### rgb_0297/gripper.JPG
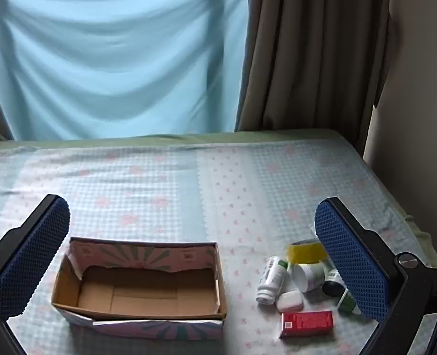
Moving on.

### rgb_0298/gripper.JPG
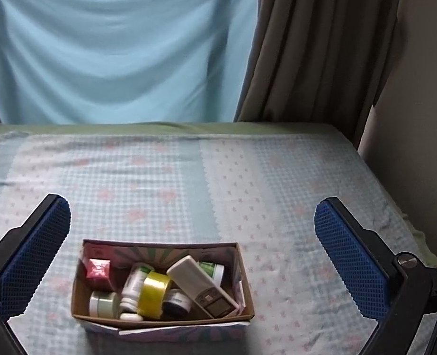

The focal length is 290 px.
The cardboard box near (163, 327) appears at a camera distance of 447 mm.
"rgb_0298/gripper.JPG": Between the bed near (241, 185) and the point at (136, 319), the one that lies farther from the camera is the bed near (241, 185).
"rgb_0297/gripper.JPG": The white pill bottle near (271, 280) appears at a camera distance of 592 mm.
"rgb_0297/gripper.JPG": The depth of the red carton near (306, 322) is 512 mm.
